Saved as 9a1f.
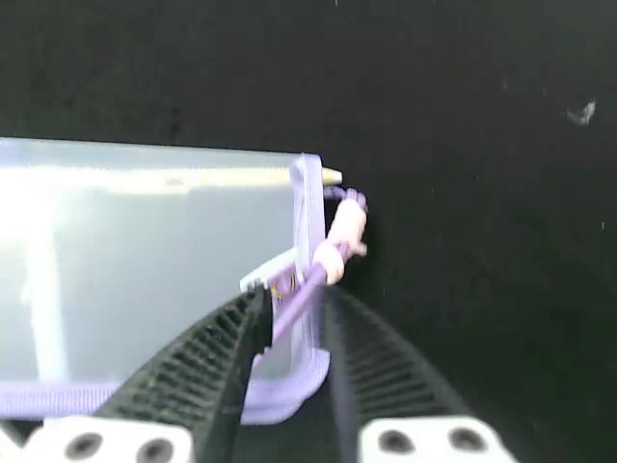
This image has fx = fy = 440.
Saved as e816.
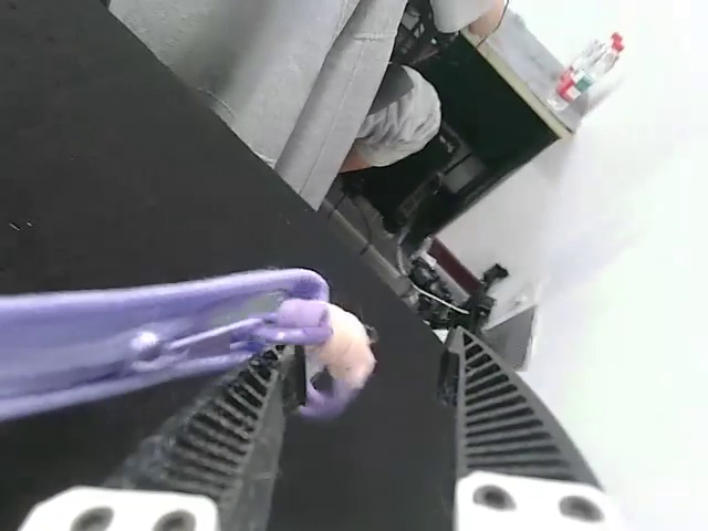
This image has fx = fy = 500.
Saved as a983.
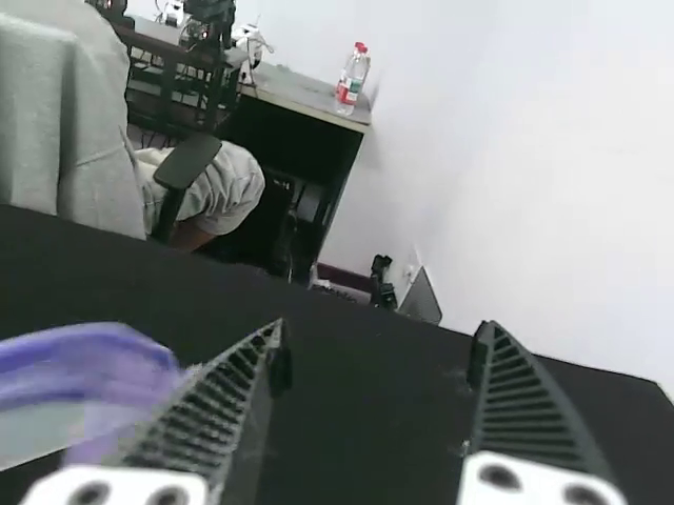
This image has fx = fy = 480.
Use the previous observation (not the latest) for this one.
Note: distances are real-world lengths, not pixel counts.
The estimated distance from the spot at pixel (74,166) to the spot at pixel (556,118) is 1262 mm.
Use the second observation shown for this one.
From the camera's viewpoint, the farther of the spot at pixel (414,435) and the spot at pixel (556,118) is the spot at pixel (556,118).
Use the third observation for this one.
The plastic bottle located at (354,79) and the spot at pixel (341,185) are 351 mm apart.
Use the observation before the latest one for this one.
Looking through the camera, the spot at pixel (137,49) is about 427 mm away.
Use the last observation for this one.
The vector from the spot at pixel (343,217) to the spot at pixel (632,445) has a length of 1339 mm.
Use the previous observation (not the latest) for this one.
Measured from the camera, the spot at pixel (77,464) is 261 mm away.
